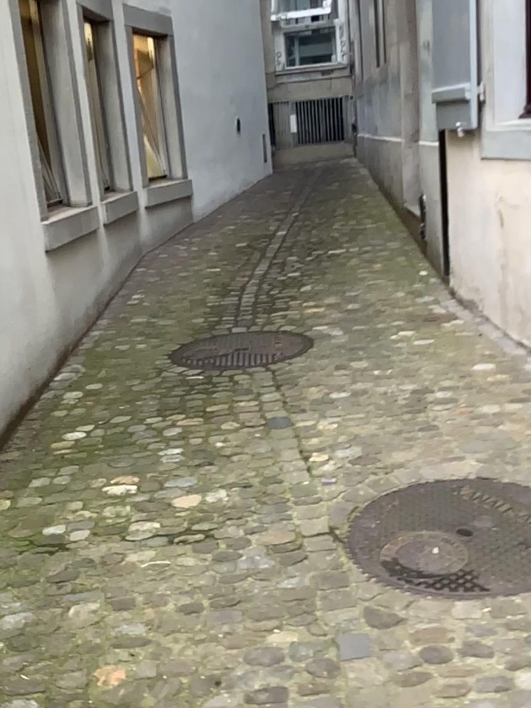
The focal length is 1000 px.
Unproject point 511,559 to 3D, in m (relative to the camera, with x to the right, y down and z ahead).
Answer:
(0.71, 0.59, 2.87)

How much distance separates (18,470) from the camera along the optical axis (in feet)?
12.7

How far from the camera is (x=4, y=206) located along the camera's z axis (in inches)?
176

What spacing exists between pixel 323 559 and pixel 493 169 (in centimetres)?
253

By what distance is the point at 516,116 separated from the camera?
4.63 metres

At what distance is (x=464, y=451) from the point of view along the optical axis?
3617 millimetres

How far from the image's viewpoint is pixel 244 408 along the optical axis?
423 centimetres

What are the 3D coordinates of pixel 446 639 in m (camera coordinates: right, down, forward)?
(0.46, 0.73, 2.53)

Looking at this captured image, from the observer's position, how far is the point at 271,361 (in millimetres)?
4792

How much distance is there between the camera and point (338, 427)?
393cm

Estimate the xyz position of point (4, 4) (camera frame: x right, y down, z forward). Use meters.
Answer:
(-1.27, -1.69, 4.95)

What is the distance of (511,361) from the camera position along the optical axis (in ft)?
14.7

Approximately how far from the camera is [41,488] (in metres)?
3.66

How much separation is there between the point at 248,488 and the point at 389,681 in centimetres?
119
